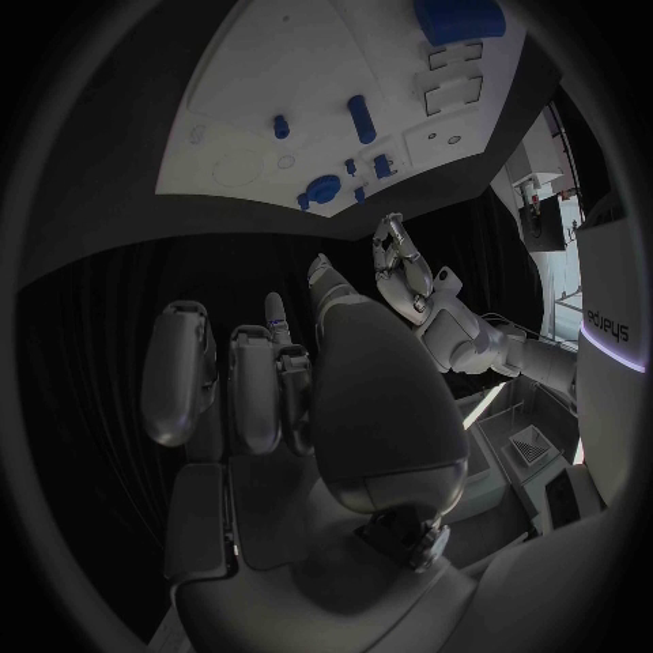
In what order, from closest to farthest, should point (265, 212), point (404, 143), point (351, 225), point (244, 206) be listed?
point (404, 143) < point (244, 206) < point (265, 212) < point (351, 225)

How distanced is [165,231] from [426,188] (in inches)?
23.33

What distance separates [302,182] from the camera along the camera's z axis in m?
0.260

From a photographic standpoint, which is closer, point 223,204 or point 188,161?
point 188,161

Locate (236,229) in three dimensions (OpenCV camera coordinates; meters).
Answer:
(-0.178, -0.161, 0.334)

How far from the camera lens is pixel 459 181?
35.9cm

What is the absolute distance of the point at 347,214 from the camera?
479 millimetres

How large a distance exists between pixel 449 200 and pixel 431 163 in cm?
38.6

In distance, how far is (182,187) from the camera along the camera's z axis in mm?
155

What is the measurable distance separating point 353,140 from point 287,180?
0.348ft

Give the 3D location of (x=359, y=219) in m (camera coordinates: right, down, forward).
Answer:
(0.126, -0.283, 0.561)

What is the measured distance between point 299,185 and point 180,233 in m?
0.218

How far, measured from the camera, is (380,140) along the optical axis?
0.642 feet

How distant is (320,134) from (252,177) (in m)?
0.104

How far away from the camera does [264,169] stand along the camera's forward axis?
0.197m

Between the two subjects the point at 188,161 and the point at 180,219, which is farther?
the point at 180,219

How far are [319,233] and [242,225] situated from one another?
30.1 cm

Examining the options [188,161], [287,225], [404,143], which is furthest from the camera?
[287,225]

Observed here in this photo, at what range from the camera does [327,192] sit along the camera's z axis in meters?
0.280

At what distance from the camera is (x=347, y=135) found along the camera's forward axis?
0.588 feet

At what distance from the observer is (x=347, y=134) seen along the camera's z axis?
0.578 ft

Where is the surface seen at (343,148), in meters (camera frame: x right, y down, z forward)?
(0.030, -0.194, 0.204)

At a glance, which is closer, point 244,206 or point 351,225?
point 244,206
